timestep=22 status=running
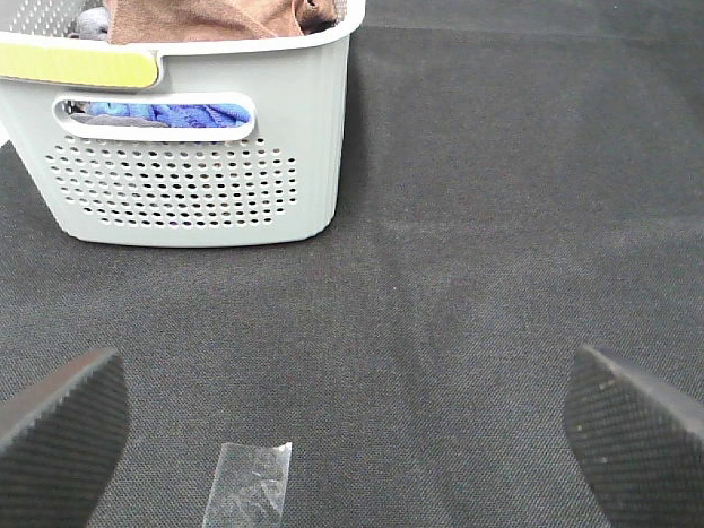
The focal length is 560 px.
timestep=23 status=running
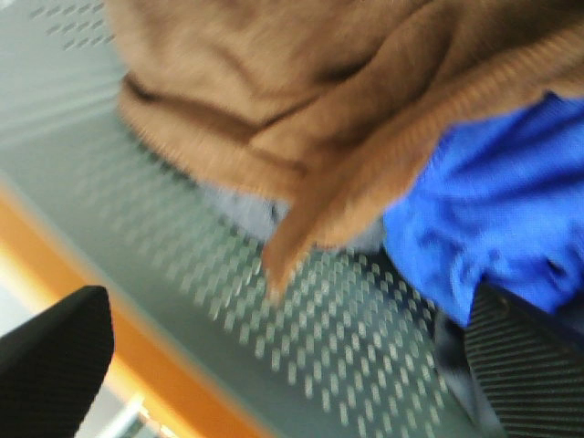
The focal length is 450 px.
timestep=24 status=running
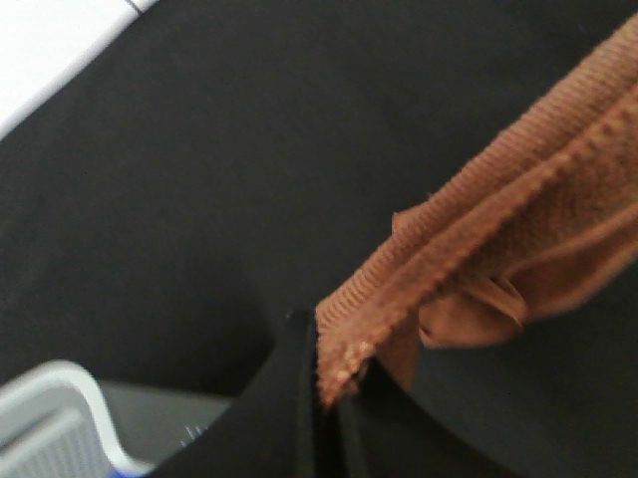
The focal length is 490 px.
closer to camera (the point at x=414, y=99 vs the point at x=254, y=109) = point at x=414, y=99
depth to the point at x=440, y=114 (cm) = 42.5
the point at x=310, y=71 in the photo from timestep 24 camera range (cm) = 49.6
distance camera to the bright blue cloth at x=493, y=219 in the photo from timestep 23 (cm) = 21.1
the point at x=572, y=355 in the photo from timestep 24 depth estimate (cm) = 34.6
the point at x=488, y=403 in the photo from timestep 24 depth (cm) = 35.9
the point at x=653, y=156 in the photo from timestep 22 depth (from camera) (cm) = 56.4
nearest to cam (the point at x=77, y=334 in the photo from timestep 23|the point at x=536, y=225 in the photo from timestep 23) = point at x=77, y=334 in the photo from timestep 23
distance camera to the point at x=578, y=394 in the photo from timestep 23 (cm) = 8.0
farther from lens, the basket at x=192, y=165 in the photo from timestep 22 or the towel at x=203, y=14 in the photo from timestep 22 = towel
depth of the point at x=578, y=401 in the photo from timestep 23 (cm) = 8.0
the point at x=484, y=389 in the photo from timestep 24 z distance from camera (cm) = 36.2
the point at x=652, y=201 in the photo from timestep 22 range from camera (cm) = 52.2
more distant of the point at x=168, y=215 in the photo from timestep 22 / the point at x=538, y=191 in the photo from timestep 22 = point at x=538, y=191 in the photo from timestep 22
